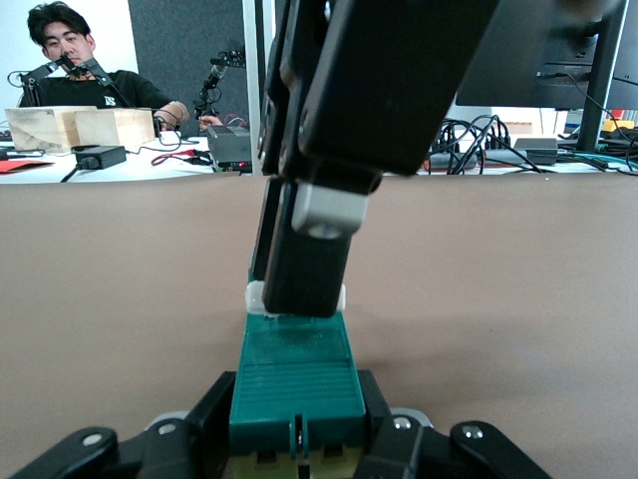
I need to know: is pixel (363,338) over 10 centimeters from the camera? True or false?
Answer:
true
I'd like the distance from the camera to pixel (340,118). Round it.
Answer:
10 centimeters
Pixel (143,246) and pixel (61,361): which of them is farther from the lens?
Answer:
pixel (143,246)
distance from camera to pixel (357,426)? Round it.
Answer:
12 centimeters
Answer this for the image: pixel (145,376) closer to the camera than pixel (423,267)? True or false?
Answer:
true
